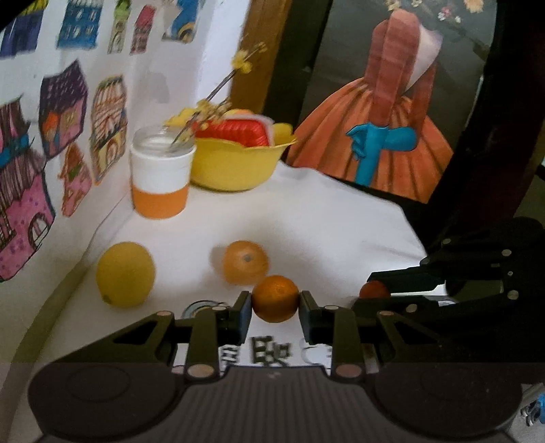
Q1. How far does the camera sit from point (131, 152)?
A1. 252 millimeters.

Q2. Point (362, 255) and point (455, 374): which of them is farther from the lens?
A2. Point (362, 255).

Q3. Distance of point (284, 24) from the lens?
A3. 372 millimeters.

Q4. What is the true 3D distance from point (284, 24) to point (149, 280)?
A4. 509 millimeters.

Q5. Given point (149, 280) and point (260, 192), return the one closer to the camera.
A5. Point (149, 280).

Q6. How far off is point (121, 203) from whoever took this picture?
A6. 281 millimeters.

